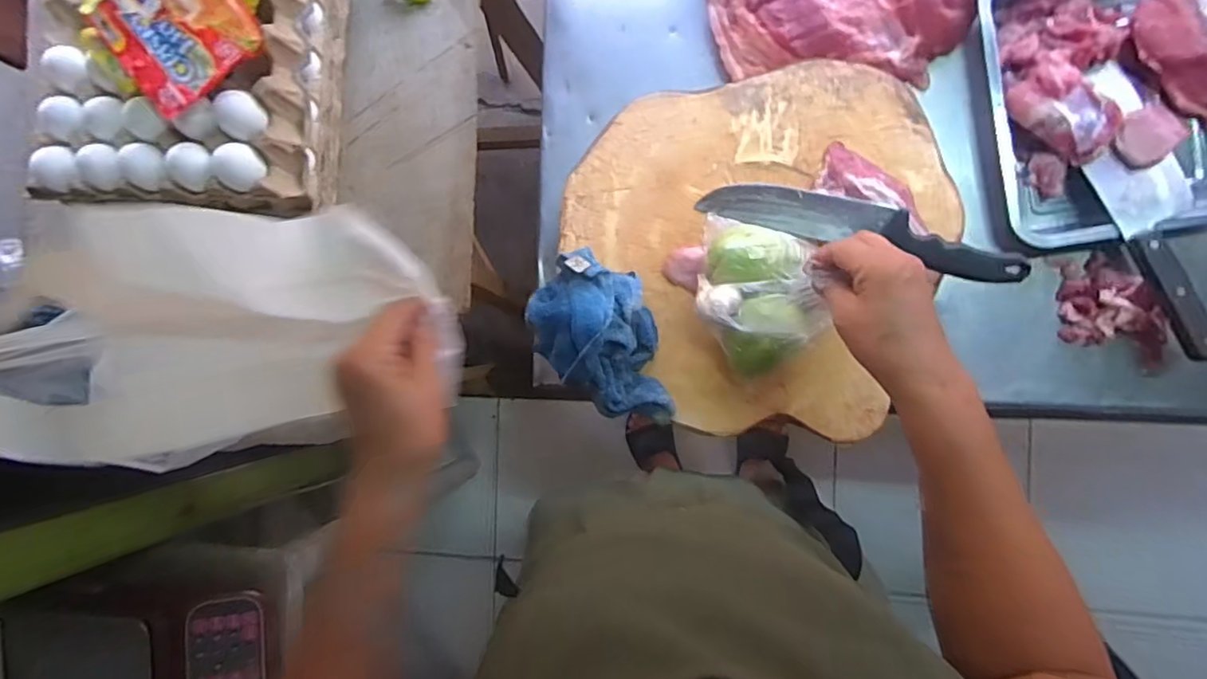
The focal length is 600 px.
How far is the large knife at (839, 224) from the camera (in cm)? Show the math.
Edges: (712, 190), (1030, 269)
Real size across the line of sight ~ 33.4 cm
Size in pixels = sqrt((1030 - 712)**2 + (269 - 190)**2) = 328 px
Depth = focal length * real size / size in pixels = 600 * 33.4 / 328 = 61.1 cm
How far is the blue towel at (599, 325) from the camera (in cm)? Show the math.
Edges: (573, 251), (618, 417)
Real size across the line of sight ~ 18.1 cm
Size in pixels = sqrt((618 - 573)**2 + (417 - 251)**2) = 172 px
Depth = focal length * real size / size in pixels = 600 * 18.1 / 172 = 63.1 cm
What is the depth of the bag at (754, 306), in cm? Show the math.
Edges: (751, 225), (751, 377)
Real size across the line of sight ~ 14.8 cm
Size in pixels = 377 - 225 = 152 px
Depth = focal length * real size / size in pixels = 600 * 14.8 / 152 = 58.4 cm
